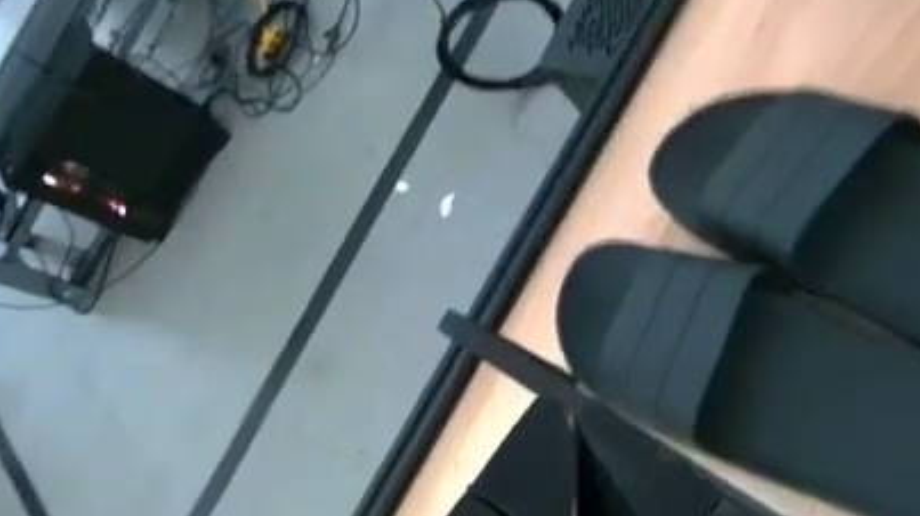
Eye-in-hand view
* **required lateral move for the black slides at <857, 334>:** right
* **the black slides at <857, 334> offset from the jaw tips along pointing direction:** 215 mm
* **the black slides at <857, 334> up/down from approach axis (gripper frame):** down: 77 mm
